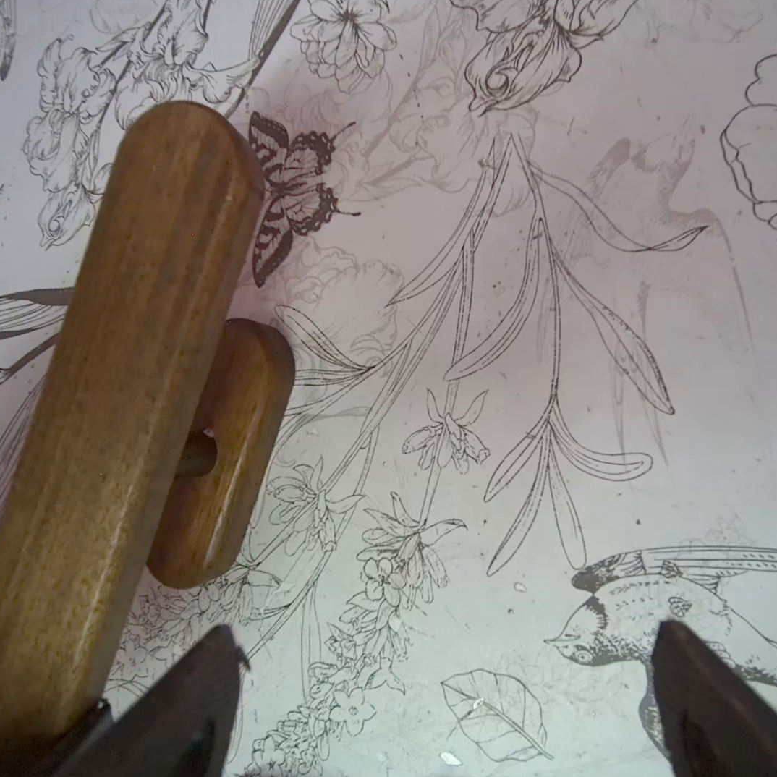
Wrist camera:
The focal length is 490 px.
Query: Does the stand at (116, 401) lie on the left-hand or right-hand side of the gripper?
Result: Looks like left.
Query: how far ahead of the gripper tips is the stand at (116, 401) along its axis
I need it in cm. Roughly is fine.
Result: Looks like 8 centimeters.
